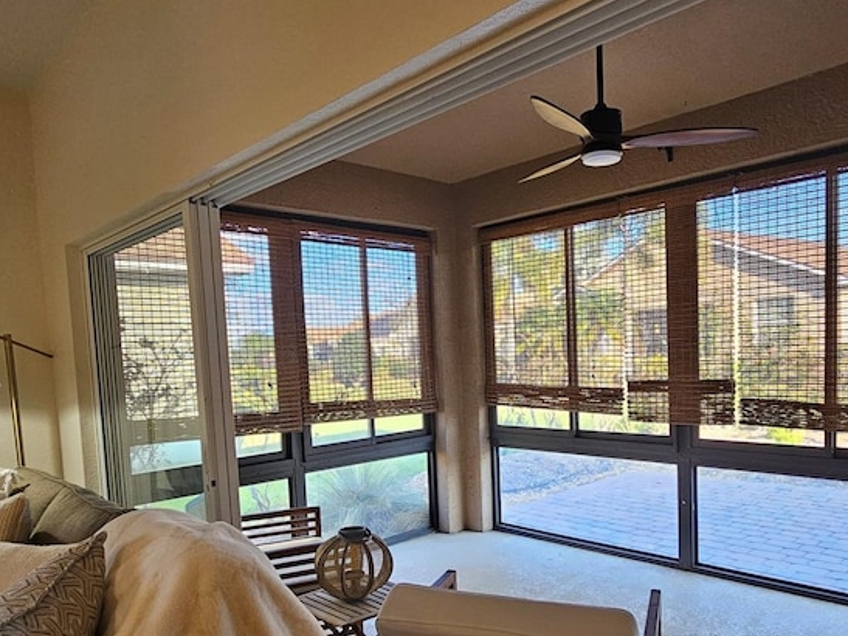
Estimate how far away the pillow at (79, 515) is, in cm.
212.9
